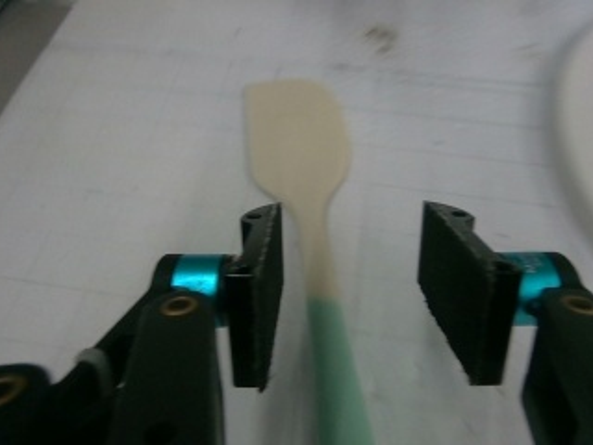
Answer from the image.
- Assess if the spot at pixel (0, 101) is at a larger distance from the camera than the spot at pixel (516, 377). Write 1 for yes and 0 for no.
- 1
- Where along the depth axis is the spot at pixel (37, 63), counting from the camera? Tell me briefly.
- Roughly 208 mm.
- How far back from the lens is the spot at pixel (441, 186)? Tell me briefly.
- I'd estimate 163 mm.
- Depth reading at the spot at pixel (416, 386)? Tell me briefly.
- Maybe 126 mm.
